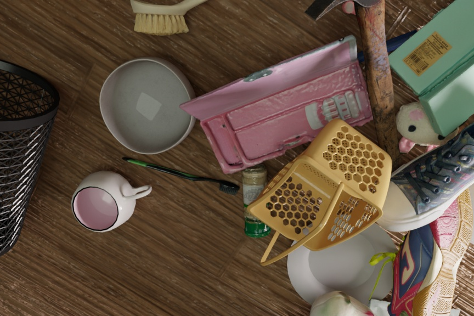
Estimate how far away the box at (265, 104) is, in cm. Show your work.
Edge pixels: (181, 107), (355, 39)
Real size: about 25.3 cm
Size in the image = sqrt((355 - 181)^2 + (107 - 39)^2) = 187 px
Focal length: about 500 px
Distance from the camera = focal length * real size / size in the image = 500 * 25.3 / 187 = 67.6 cm
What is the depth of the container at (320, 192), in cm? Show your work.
Edge pixels: (377, 145), (260, 264)
Real size: about 21.9 cm
Size in the image = sqrt((377 - 260)^2 + (264 - 145)^2) = 167 px
Distance from the camera = focal length * real size / size in the image = 500 * 21.9 / 167 = 65.6 cm
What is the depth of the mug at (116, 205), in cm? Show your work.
Edge pixels: (125, 178), (84, 227)
Real size: about 9.8 cm
Size in the image = sqrt((125 - 84)^2 + (227 - 178)^2) = 64 px
Distance from the camera = focal length * real size / size in the image = 500 * 9.8 / 64 = 76.6 cm
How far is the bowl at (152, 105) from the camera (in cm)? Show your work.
Edge pixels: (147, 57), (147, 154)
Real size: about 13.8 cm
Size in the image = 154 - 57 = 97 px
Distance from the camera = focal length * real size / size in the image = 500 * 13.8 / 97 = 71.1 cm
